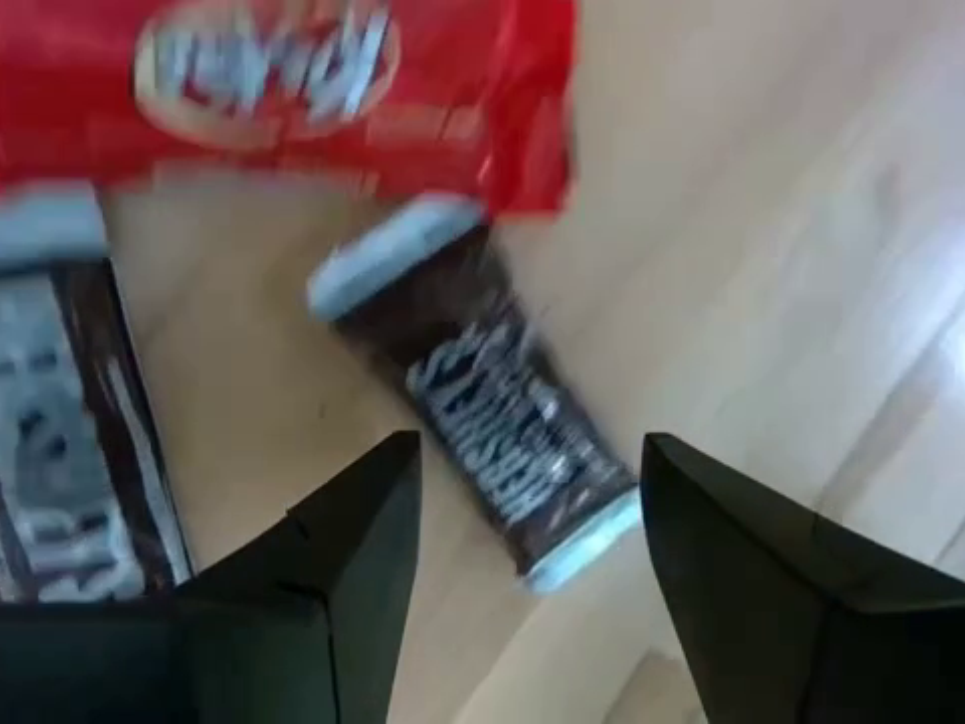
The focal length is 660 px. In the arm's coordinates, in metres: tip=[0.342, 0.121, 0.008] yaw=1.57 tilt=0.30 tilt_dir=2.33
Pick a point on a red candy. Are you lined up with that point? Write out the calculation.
Red candy: pixel (397, 97)
Where the gripper would land: (538, 457)
Gap right in the image ≈ -0.025 m
Gap up in the image ≈ 0.058 m
Image right, in the arm's axes = (cos(yaw), sin(yaw)) = (cos(1.57), sin(1.57)) = (0.001, 1.000)
Image up, in the arm's axes = (-sin(yaw), cos(yaw)) = (-1.000, 0.001)
Move = gap right × image right + gap up × image up = -0.025 × (0.001, 1.000) + 0.058 × (-1.000, 0.001) = (-0.058, -0.025) m
Goal = tip + move = (0.342, 0.121) + (-0.058, -0.025) = (0.284, 0.096) m
Length of the move = √((-0.058)² + (-0.025)²) = 0.063 m
Lined up (within 0.02 m)? 0.063 ≥ 0.02, so no
